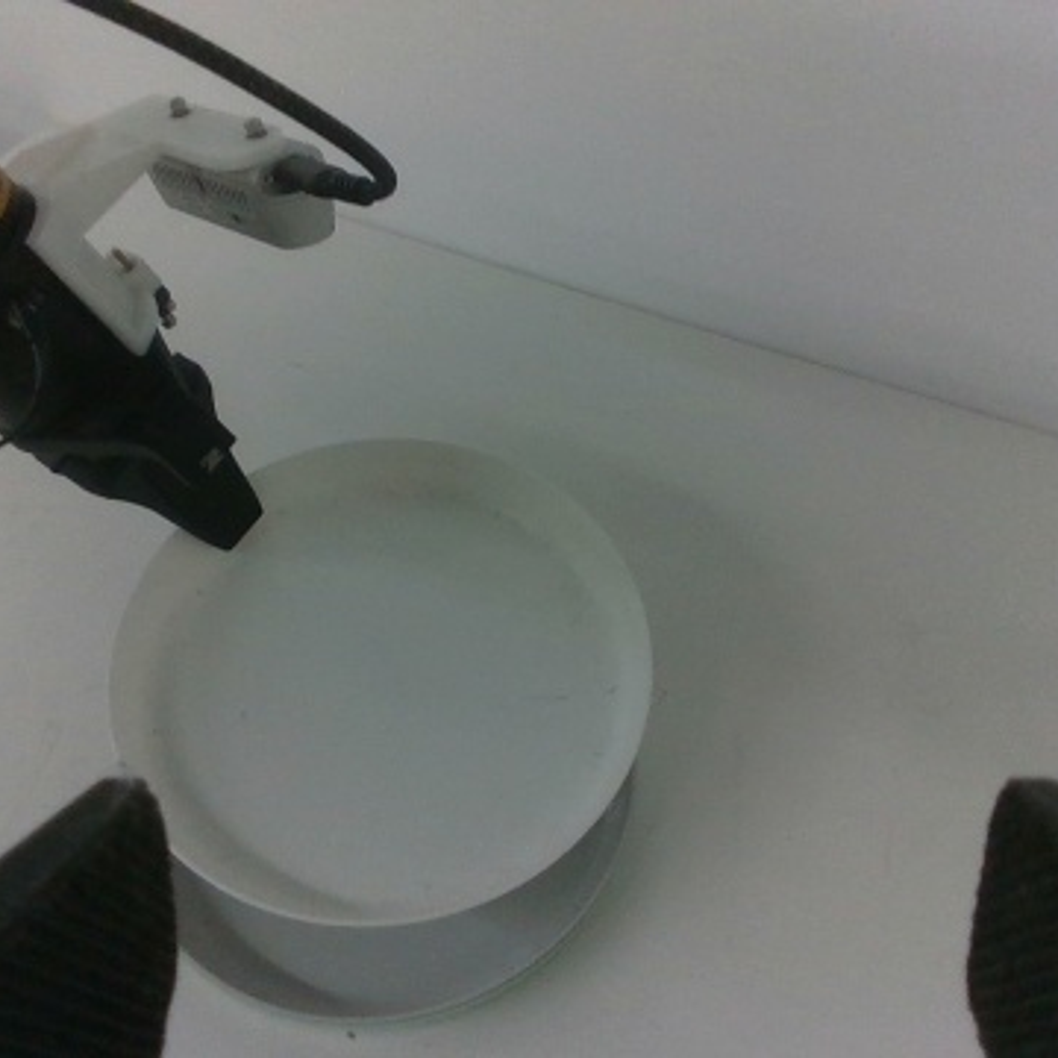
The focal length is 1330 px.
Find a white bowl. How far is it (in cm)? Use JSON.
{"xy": [389, 677], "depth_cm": 51.8}
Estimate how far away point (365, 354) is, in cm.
68.4
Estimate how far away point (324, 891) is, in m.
0.470
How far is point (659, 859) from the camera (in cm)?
49.6
